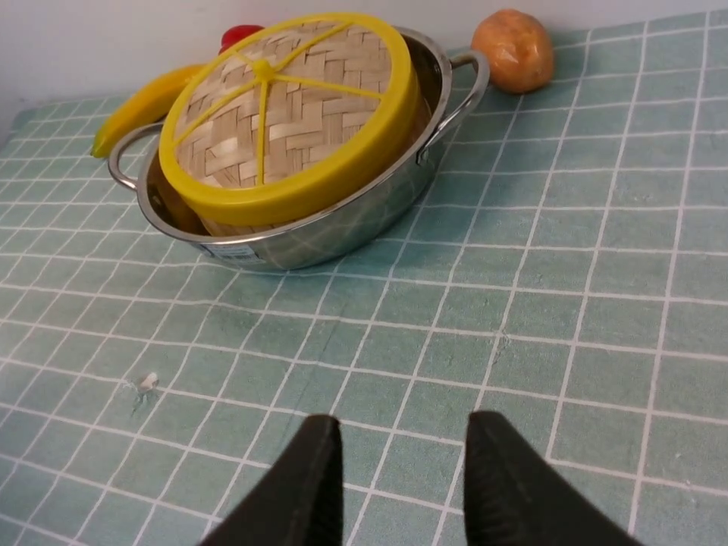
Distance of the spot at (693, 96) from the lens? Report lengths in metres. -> 0.528 m
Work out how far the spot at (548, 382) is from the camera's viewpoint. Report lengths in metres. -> 0.408 m
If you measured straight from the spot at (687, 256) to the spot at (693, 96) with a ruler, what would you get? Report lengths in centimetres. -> 16.4 cm
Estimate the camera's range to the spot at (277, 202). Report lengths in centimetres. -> 49.8 cm
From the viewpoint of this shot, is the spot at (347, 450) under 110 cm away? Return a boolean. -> true
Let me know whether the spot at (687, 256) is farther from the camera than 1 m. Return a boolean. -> false
